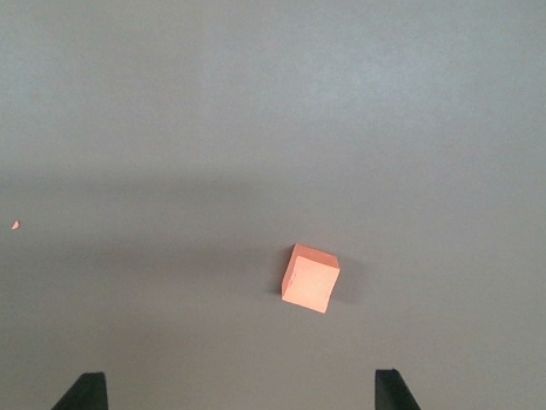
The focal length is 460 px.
Prompt: Quick one: depth of the orange block @ column 309, row 279?
Response: 0.574m

Prompt: How far would I have to move to get from point column 376, row 215 to the orange block @ column 309, row 279 in a straight line?
Response: 0.132m

Prompt: What's the distance from my viewpoint to point column 141, row 67?
Response: 0.596m

Prompt: I want to know how far point column 11, row 284 is from the camera.
Response: 0.657m

Prompt: Based on this photo, what's the distance between point column 141, row 67 and point column 197, row 236?
Response: 0.237m

